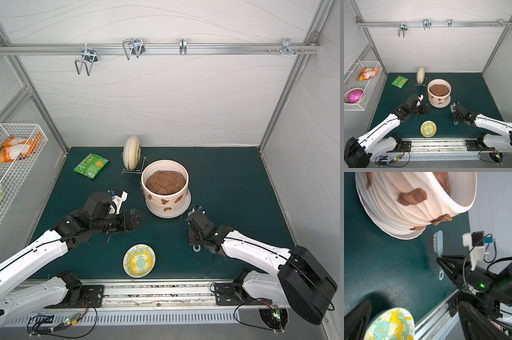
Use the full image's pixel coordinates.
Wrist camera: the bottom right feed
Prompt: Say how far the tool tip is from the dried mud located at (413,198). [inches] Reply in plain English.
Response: About 4.7 in from the dried mud located at (413,198).

